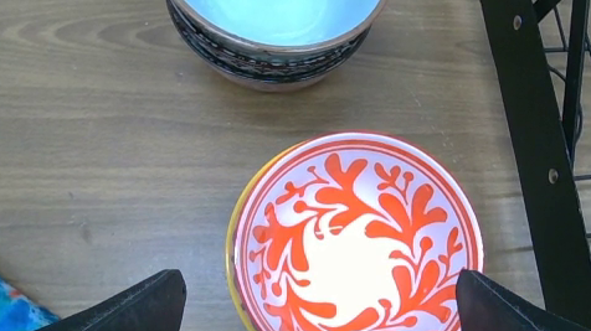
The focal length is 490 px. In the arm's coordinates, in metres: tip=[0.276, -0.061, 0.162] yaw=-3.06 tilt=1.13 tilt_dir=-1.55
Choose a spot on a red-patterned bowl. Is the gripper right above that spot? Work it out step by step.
Red-patterned bowl: pixel (355, 259)
Going straight down, the gripper lands at: (299, 307)
Offset right in the image ≈ 0.030 m
Offset up in the image ≈ 0.027 m
Image right, in the arm's axes = (cos(yaw), sin(yaw)) = (cos(-3.06), sin(-3.06)) = (-0.997, -0.082)
Image up, in the arm's axes = (-sin(yaw), cos(yaw)) = (0.082, -0.997)
Move = offset right × image right + offset up × image up = 0.030 × (-0.997, -0.082) + 0.027 × (0.082, -0.997) = (-0.028, -0.029) m
Goal = tip + move = (0.276, -0.061) + (-0.028, -0.029) = (0.248, -0.090) m
Length of the move = √((-0.028)² + (-0.029)²) = 0.040 m
Lined up (within 0.02 m)? 0.040 ≥ 0.02, so no
